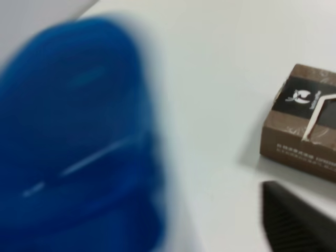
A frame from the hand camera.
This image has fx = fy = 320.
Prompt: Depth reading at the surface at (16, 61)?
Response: 43.7 cm

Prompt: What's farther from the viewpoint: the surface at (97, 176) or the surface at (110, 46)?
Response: the surface at (110, 46)

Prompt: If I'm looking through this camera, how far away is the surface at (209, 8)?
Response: 43.6 cm

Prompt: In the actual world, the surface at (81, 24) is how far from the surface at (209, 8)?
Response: 18.9 cm

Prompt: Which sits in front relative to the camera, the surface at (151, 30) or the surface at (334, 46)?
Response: the surface at (334, 46)

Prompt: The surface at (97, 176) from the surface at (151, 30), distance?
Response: 22.9 cm

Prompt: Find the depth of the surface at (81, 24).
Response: 47.7 cm

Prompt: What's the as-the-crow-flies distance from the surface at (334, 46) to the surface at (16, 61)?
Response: 38.9 cm

